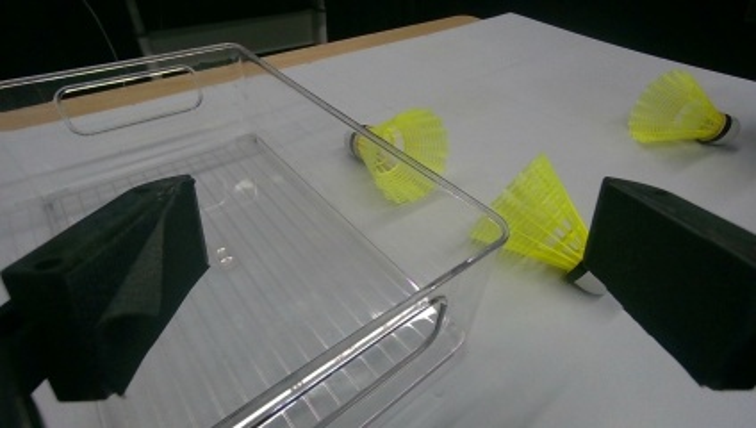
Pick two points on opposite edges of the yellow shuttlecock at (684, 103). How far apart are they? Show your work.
Real size ≈ 5.7 cm
Edges: (683, 139), (685, 71)
Size in the image = √((685 − 683)² + (139 − 71)²) = 68 px
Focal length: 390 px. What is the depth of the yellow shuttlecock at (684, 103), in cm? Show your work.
Distance = focal length × real size ÷ size in the image = 390 × 5.7 ÷ 68 = 32.7 cm
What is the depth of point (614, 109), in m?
0.406
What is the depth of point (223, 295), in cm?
21.0
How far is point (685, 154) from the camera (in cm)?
34.2
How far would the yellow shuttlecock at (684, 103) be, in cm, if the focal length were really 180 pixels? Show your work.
Distance = focal length × real size ÷ size in the image = 180 × 5.7 ÷ 68 = 15.1 cm
